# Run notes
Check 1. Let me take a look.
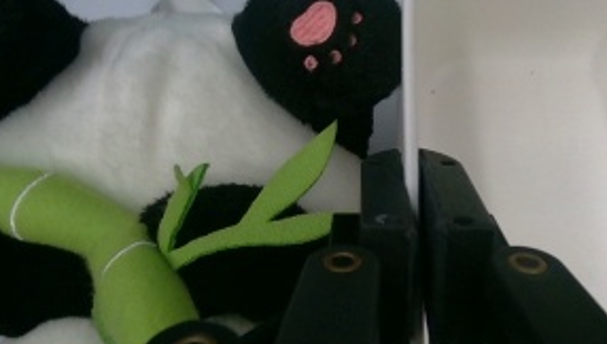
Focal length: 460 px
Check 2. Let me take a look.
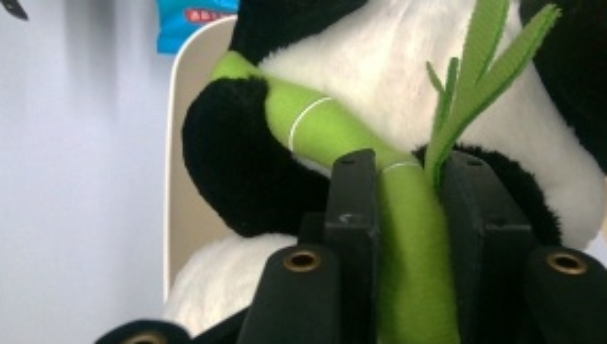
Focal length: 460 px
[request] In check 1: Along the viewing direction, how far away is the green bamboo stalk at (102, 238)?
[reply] Approximately 4.9 inches
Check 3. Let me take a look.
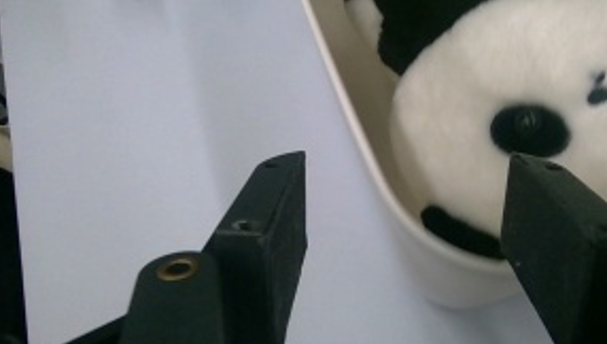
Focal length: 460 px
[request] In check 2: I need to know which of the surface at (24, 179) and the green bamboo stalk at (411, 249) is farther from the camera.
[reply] The surface at (24, 179)
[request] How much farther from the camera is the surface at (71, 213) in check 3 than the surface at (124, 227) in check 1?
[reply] 7.1 inches
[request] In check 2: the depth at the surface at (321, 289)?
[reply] Approximately 2.6 inches
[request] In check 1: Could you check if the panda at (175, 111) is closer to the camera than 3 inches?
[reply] No
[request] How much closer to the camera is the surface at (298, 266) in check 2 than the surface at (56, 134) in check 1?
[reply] 2.8 inches
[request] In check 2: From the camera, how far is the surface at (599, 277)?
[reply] Approximately 2.5 inches
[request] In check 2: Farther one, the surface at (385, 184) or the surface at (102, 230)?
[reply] The surface at (102, 230)
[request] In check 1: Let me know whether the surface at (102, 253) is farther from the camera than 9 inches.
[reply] No
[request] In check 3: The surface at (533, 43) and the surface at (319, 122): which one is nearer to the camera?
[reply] The surface at (533, 43)
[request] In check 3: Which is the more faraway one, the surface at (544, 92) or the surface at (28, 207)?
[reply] The surface at (28, 207)
